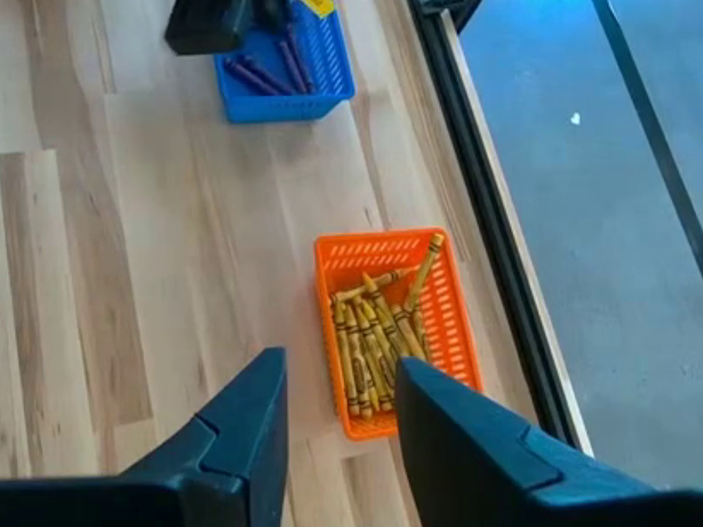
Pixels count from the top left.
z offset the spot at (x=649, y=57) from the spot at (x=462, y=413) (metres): 1.98
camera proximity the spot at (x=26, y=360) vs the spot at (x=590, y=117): spot at (x=26, y=360)
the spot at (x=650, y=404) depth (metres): 1.62
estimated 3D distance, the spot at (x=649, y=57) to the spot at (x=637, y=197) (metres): 0.58
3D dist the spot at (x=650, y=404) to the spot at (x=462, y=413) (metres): 1.78
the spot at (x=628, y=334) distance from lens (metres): 1.67
